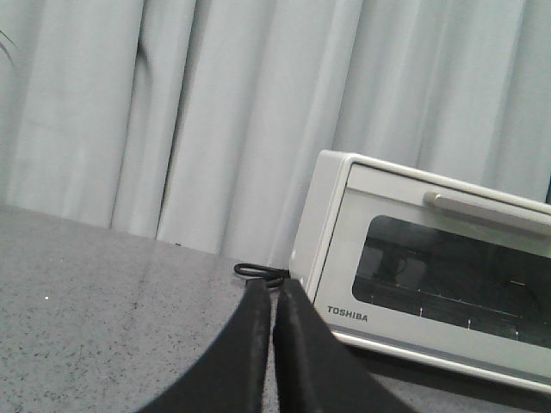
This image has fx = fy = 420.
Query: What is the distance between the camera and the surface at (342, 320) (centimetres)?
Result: 42.4 cm
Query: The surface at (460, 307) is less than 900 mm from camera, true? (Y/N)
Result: Y
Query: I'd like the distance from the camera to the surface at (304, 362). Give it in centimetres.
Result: 7.4 cm
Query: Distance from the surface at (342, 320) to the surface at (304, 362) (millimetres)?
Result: 370 mm
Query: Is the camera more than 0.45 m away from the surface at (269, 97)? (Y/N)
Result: Y
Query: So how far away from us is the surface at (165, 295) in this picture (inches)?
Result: 19.1 in
